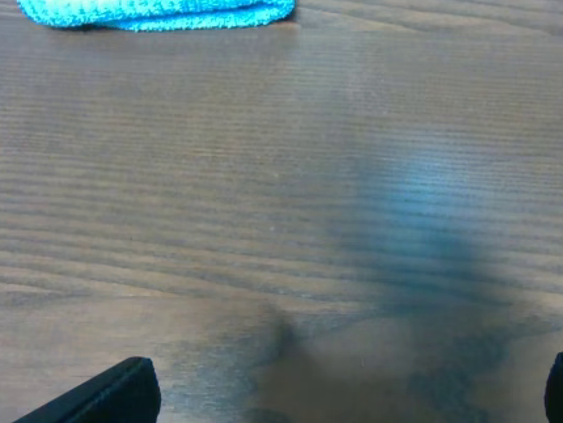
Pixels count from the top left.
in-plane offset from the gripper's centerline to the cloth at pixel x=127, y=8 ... 5.1 in left, then 3.1 in up.
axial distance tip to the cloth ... 8.3 in.
